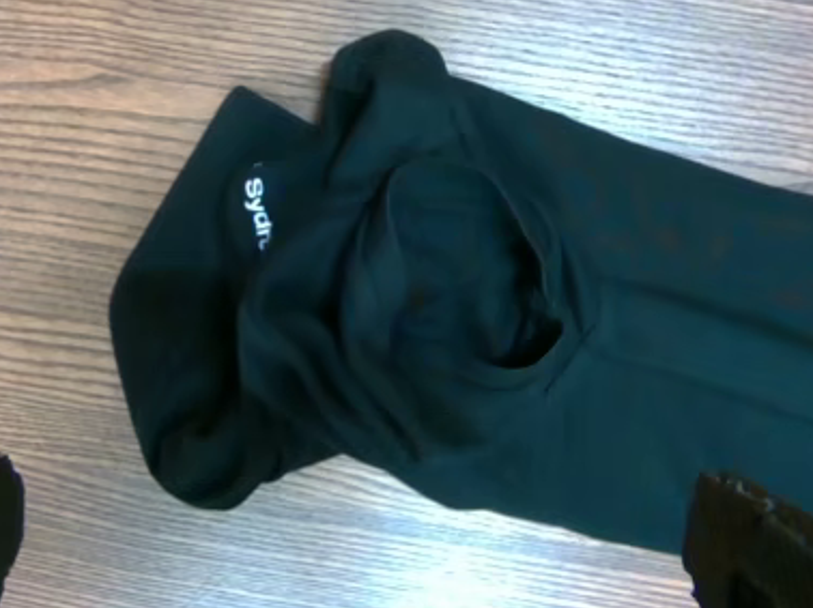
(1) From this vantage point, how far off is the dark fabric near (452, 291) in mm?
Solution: 325
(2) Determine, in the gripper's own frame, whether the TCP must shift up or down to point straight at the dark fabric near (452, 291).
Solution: down
